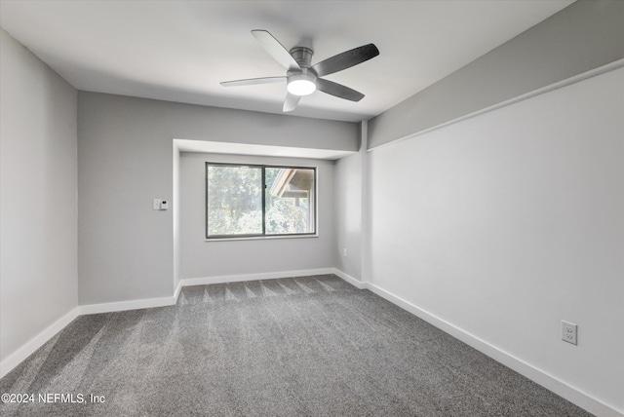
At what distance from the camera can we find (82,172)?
3100 mm

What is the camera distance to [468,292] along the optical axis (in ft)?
8.32

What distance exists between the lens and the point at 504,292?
2215mm

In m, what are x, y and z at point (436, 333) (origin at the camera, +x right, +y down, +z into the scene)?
(1.19, 1.20, 2.70)

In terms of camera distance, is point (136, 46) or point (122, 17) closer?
point (122, 17)

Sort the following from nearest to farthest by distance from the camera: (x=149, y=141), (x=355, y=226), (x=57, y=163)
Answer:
(x=57, y=163), (x=149, y=141), (x=355, y=226)

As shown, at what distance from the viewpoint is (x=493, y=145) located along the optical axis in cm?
230

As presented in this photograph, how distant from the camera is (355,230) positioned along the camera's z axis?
4344 mm

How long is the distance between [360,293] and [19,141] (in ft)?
12.4

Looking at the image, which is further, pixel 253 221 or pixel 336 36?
pixel 253 221

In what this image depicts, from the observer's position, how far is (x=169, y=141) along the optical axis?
11.1 feet

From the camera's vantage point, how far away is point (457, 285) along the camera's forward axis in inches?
104

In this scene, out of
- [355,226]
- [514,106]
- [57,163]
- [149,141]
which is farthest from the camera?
[355,226]

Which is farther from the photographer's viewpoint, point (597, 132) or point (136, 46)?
point (136, 46)

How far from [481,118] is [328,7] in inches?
61.7

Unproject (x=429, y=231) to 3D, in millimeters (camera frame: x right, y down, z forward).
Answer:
(1243, 242, 2990)

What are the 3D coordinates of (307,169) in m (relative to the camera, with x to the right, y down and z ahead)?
(-0.08, -0.70, 5.01)

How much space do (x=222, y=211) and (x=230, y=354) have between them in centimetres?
261

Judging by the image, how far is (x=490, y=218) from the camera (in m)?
2.32

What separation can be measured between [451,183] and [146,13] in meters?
2.76

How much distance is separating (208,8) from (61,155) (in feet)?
7.24

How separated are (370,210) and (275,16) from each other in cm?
279

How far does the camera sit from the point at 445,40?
2.12 meters
